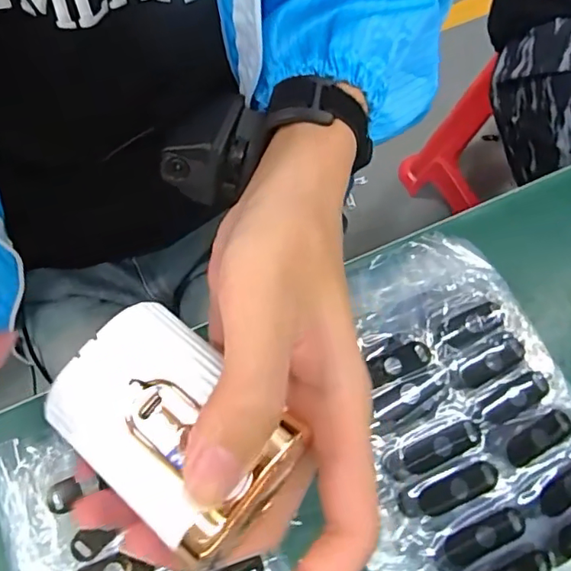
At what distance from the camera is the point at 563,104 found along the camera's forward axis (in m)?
0.577

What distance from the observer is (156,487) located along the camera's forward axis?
6.40 inches

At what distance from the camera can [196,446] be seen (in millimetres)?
146

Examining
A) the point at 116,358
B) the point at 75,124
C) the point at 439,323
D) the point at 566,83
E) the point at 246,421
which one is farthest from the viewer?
the point at 566,83

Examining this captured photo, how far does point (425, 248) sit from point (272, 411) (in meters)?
0.195

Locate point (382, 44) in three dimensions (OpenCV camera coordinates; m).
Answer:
(0.048, -0.120, 0.262)

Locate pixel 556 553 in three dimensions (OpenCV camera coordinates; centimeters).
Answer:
(12.6, 12.4, 25.6)

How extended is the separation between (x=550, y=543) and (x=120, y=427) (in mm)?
211

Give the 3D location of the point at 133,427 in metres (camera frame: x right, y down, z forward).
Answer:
(-0.046, 0.042, 0.162)

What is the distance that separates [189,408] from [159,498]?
28 mm

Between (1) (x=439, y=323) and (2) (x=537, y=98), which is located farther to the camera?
(2) (x=537, y=98)

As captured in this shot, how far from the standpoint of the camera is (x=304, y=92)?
0.245 meters

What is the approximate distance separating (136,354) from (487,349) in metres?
0.186

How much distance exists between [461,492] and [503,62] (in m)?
0.572

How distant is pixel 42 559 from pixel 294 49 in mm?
278

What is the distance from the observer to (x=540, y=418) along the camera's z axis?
27.3cm

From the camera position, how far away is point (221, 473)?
14.6cm

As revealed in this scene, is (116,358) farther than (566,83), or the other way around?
(566,83)

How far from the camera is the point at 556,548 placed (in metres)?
0.256

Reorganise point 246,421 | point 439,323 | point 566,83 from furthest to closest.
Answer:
point 566,83 > point 439,323 > point 246,421

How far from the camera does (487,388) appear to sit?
0.898ft

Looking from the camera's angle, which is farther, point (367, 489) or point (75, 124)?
point (75, 124)

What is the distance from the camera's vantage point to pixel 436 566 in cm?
25.4
